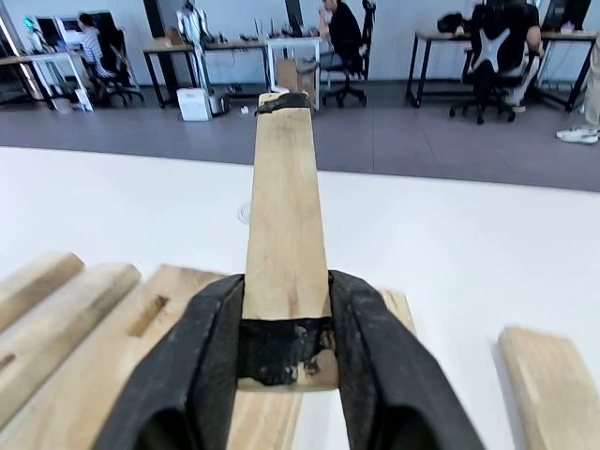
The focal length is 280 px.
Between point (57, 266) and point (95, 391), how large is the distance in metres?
0.150

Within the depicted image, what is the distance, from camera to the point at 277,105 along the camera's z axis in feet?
0.512

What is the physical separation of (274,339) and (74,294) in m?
0.216

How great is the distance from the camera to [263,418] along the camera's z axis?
14.3 cm

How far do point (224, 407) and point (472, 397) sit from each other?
17.5cm

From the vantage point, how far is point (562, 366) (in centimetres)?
16.3

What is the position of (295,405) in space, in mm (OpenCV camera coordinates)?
(1, 81, 150)

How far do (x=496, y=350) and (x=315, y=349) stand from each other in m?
0.181

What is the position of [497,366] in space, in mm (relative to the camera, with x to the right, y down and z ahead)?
(135, 77, 190)

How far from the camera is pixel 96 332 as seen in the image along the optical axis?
0.213 meters

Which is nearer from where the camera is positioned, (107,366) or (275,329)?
(275,329)

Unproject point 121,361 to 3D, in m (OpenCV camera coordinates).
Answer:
(-0.104, 0.067, 0.172)

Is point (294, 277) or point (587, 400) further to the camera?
point (587, 400)

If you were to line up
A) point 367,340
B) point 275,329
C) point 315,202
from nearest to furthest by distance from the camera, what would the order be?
point 367,340, point 275,329, point 315,202

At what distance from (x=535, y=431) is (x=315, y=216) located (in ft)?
0.523

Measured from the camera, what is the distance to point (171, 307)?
20.4cm

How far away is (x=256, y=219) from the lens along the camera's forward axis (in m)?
0.117

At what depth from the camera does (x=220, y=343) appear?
0.072m

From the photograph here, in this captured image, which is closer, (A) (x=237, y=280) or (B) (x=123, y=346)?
(A) (x=237, y=280)

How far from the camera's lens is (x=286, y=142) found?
5.54 inches

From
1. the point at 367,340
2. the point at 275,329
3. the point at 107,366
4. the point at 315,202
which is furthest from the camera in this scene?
the point at 107,366

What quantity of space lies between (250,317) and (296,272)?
2.2 centimetres

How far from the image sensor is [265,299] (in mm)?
93
